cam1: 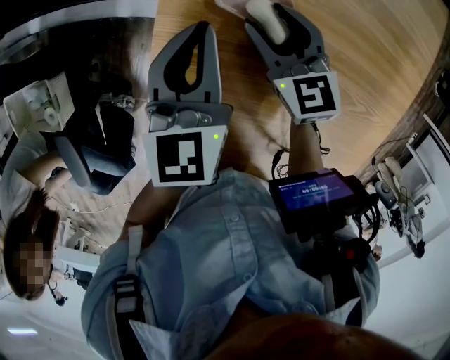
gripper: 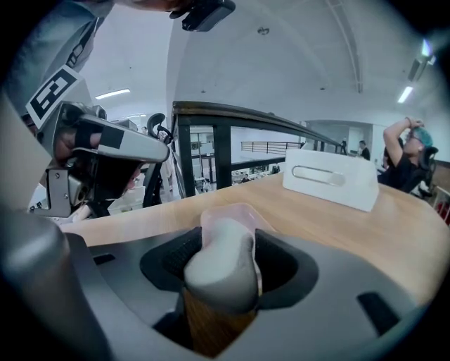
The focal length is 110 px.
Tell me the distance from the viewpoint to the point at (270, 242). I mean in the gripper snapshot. 6.4 centimeters.
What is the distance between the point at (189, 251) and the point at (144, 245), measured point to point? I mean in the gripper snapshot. 3.7 centimeters.
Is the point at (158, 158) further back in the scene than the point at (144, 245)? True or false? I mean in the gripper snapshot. True.
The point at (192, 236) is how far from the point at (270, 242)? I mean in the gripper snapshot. 5.9 centimeters.
